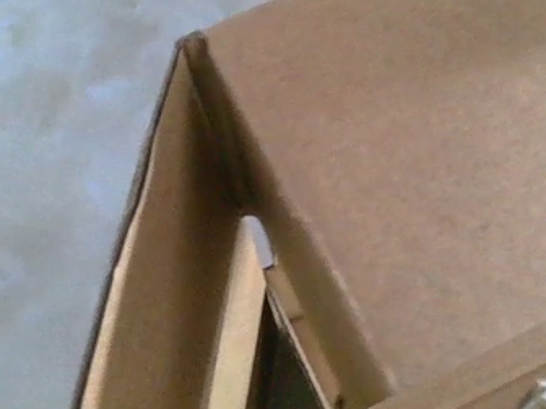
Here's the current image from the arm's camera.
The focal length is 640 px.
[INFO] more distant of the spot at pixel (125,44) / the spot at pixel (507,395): spot at pixel (125,44)
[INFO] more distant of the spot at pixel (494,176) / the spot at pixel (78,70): spot at pixel (78,70)
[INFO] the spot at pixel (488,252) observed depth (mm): 66
